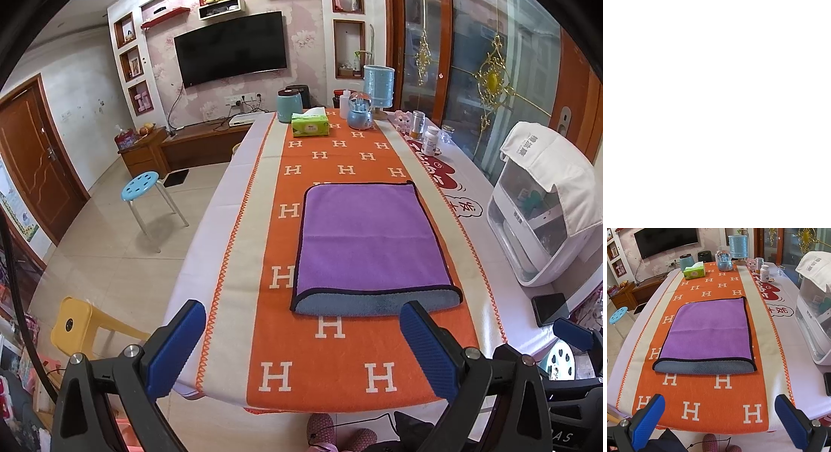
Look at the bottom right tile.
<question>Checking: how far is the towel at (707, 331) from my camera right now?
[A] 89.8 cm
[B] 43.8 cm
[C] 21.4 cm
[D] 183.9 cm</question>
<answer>B</answer>
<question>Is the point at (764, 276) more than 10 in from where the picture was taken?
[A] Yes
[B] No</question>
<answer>A</answer>
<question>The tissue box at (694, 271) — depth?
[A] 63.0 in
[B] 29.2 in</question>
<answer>B</answer>
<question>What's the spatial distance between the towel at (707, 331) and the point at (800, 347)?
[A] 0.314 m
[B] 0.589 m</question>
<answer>A</answer>
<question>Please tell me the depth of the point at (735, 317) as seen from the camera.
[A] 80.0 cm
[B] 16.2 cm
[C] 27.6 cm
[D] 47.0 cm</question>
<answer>D</answer>
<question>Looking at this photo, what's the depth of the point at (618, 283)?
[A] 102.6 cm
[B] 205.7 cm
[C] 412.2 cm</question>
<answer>B</answer>
